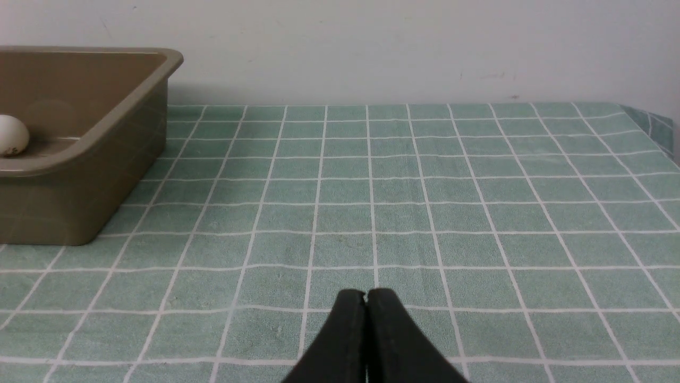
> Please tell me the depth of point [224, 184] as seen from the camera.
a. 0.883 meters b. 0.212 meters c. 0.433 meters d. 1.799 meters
c
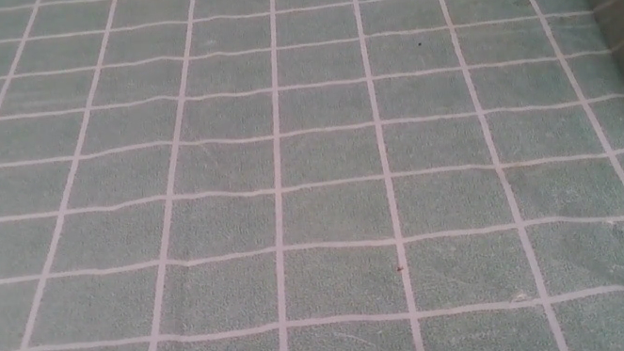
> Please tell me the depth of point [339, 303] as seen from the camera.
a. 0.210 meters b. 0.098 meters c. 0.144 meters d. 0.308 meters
d
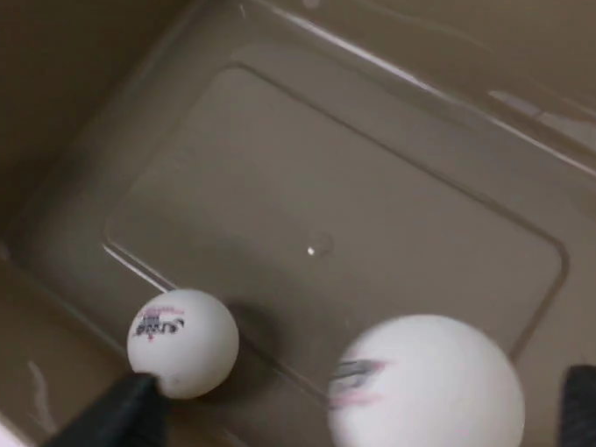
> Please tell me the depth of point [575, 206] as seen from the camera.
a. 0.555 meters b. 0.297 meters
b
